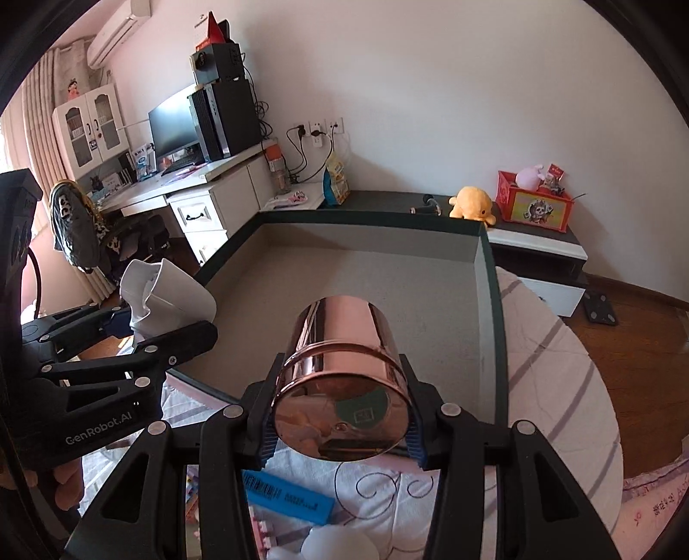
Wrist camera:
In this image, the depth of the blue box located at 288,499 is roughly 0.129 m.
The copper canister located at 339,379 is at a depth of 0.074 m.
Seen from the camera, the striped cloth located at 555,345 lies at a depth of 0.181 m.
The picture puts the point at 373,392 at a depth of 0.075 m.
